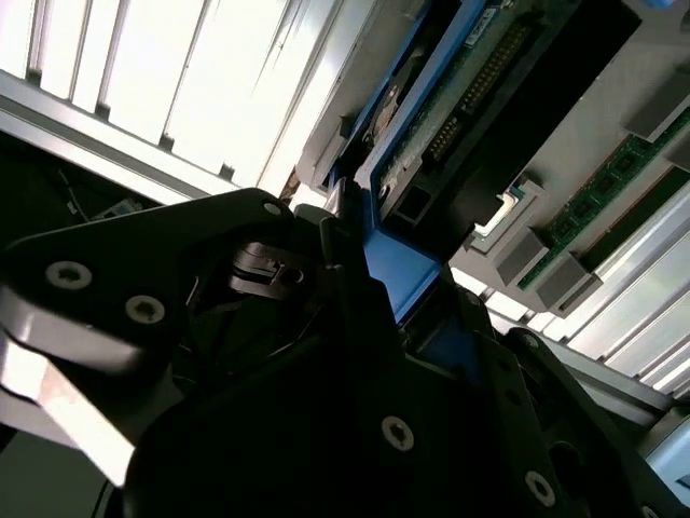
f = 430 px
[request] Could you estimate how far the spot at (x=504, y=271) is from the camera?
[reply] Somewhere near 11.0 inches.
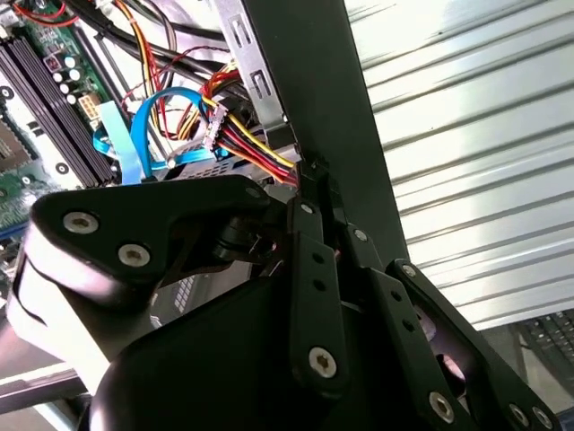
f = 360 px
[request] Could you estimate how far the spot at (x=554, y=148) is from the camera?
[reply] Somewhere near 13.6 inches.
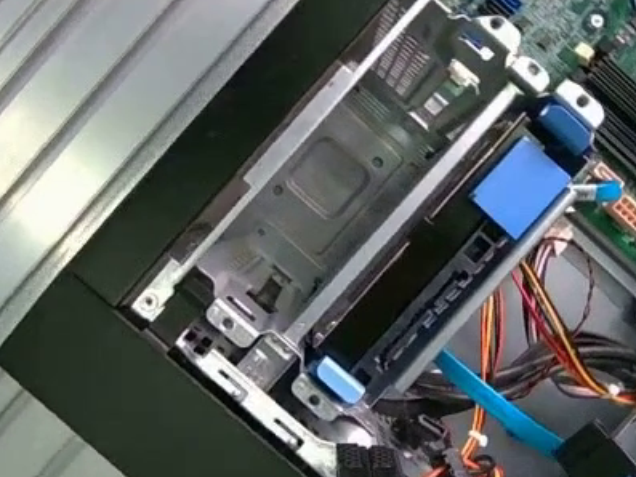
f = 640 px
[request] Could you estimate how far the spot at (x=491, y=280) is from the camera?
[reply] Somewhere near 8.1 inches.
